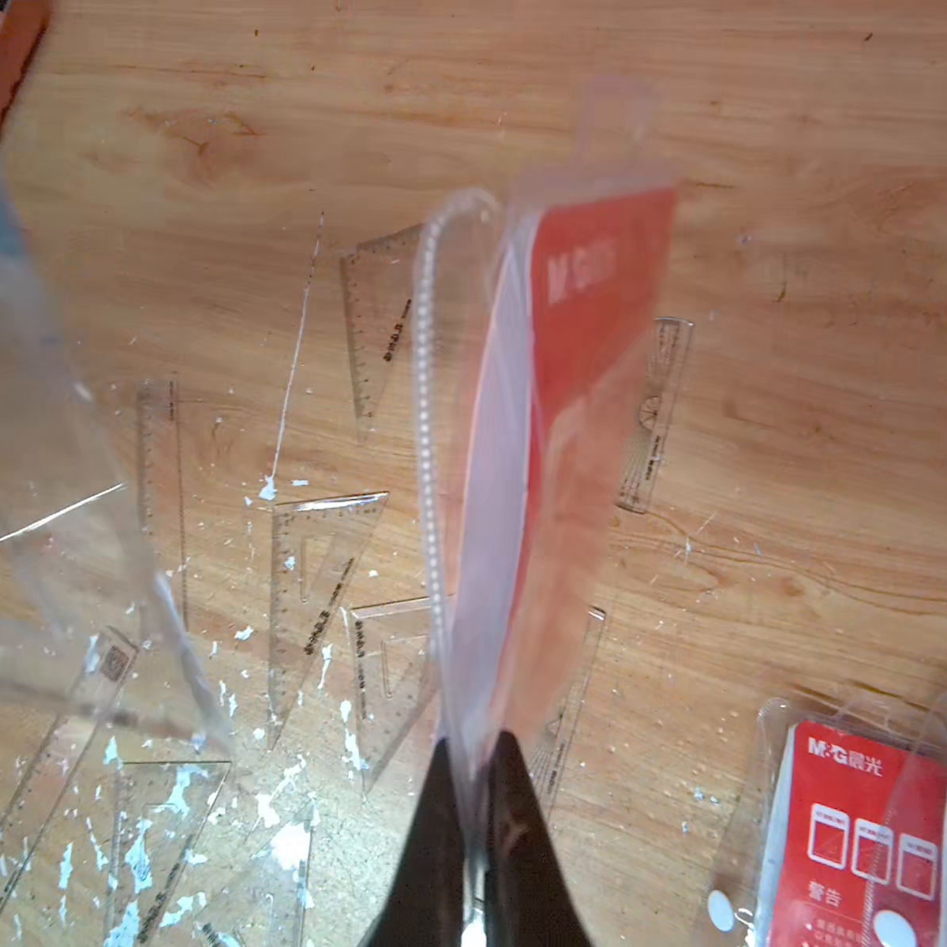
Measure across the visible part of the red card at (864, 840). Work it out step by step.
Physical size ~ 5.7 cm
Edge pixels: (786, 833), (938, 848)
Apparent size = sqrt((938 - 786)**2 + (848 - 833)**2) = 153 px
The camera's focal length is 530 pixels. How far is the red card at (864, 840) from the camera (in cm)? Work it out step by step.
Distance = focal length * physical size / apparent size = 530 * 5.7 / 153 = 19.7 cm
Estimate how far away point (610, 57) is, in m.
0.326
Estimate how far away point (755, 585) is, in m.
0.250
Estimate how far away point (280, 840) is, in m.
0.274
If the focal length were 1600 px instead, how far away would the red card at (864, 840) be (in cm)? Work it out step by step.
Distance = focal length * physical size / apparent size = 1600 * 5.7 / 153 = 59.6 cm
